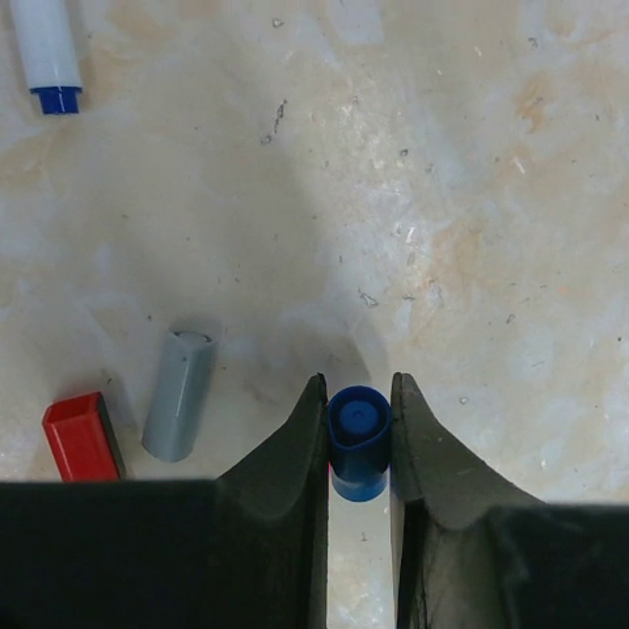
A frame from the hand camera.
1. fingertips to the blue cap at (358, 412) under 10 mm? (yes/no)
No.
